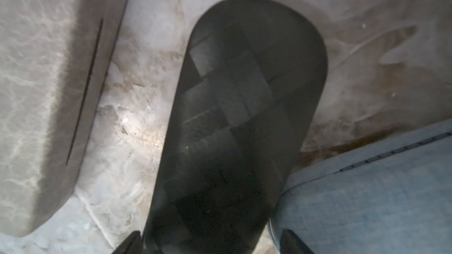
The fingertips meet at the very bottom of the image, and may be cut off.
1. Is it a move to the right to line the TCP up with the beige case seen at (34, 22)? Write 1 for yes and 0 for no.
0
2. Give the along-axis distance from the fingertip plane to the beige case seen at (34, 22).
0.017 meters.
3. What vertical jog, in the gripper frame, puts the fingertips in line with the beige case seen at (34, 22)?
Up 0.092 meters.
